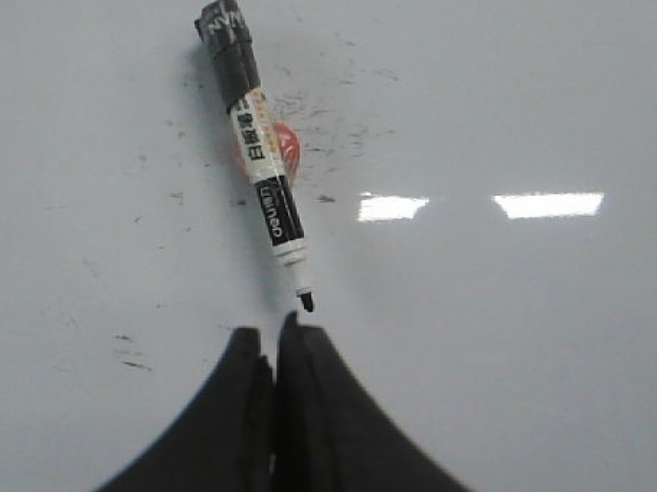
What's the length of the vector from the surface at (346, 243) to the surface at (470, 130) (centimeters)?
7.6 cm
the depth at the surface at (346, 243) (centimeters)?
32.3 cm
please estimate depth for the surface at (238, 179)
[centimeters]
32.1 cm
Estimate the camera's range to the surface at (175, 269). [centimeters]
32.0 cm
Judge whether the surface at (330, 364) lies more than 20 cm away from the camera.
nope
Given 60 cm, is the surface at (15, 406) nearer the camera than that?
yep
